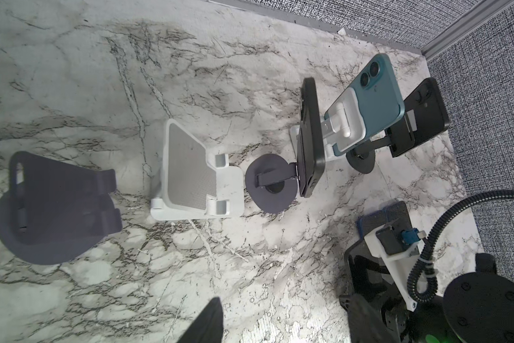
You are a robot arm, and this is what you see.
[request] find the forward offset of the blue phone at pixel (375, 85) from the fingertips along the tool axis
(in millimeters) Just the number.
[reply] 203
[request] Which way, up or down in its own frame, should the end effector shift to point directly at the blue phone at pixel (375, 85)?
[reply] up
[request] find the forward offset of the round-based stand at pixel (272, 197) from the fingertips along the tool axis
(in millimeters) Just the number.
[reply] 225
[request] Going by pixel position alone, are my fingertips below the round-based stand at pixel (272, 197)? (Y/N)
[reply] Y
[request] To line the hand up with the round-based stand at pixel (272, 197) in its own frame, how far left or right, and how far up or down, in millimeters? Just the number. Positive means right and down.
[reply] (-14, 79)
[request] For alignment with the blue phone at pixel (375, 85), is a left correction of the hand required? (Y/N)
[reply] N
